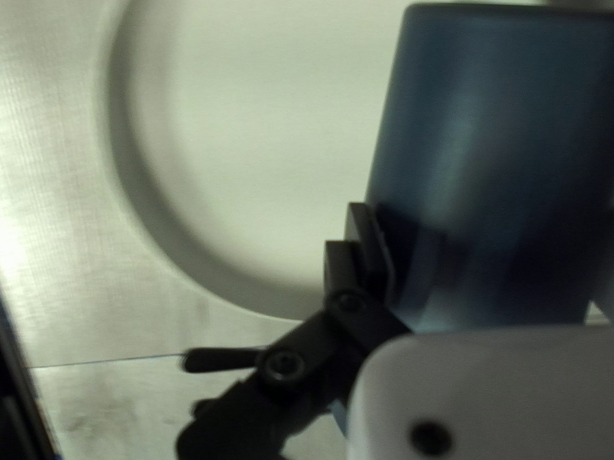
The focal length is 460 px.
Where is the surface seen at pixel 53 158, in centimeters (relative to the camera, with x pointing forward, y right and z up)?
(25.8, -14.4, 4.1)

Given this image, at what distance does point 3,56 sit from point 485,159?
24.0 centimetres

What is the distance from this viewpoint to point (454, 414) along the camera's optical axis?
7.1 cm

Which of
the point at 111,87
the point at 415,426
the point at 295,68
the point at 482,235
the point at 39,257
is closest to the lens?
the point at 415,426

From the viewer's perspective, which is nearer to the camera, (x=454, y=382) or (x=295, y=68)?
(x=454, y=382)

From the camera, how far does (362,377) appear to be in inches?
3.17

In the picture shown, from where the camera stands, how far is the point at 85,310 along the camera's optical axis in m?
0.309

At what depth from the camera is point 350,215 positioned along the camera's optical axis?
0.141 metres

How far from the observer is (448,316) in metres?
0.133

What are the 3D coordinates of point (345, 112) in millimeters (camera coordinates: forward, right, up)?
(272, 23, 69)

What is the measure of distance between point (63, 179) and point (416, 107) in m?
0.219

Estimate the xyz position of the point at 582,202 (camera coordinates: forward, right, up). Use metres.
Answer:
(0.126, 0.074, 0.007)

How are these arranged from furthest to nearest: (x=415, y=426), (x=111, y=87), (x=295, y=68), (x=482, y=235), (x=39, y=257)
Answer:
1. (x=39, y=257)
2. (x=295, y=68)
3. (x=111, y=87)
4. (x=482, y=235)
5. (x=415, y=426)

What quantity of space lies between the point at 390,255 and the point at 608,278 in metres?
0.071

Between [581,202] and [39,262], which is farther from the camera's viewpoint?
[39,262]

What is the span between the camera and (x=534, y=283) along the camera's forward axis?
0.430 feet

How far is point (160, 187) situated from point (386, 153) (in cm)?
17.1

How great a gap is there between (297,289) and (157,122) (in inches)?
5.66

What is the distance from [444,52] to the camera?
122mm

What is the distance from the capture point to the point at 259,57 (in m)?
0.249

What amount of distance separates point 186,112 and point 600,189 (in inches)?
7.99

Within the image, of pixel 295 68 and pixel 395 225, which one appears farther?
pixel 295 68

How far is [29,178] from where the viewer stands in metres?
0.261
